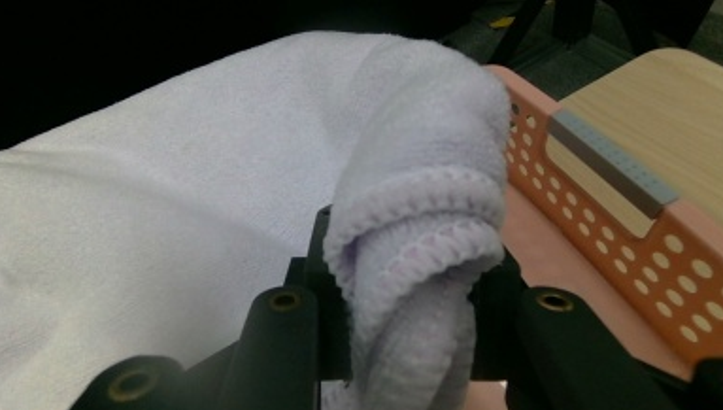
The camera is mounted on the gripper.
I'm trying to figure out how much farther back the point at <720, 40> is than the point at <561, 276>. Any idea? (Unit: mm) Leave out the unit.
895

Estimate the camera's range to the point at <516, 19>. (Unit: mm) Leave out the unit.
1215

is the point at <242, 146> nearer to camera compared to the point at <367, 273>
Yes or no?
no

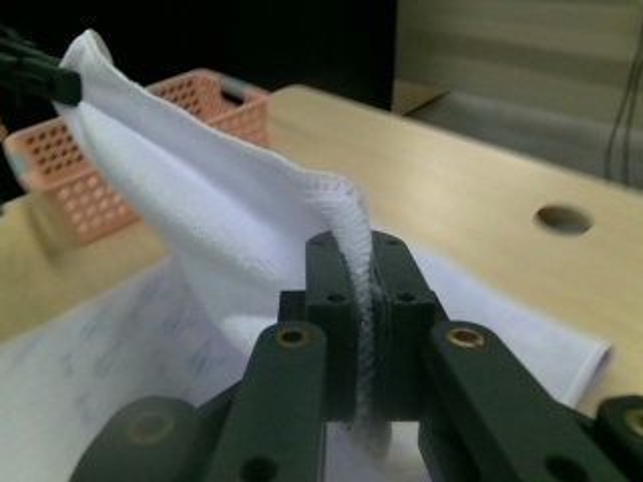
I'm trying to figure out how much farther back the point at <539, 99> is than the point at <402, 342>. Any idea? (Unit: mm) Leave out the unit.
1366

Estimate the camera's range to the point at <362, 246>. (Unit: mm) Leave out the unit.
96

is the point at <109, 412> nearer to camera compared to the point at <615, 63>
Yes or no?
yes

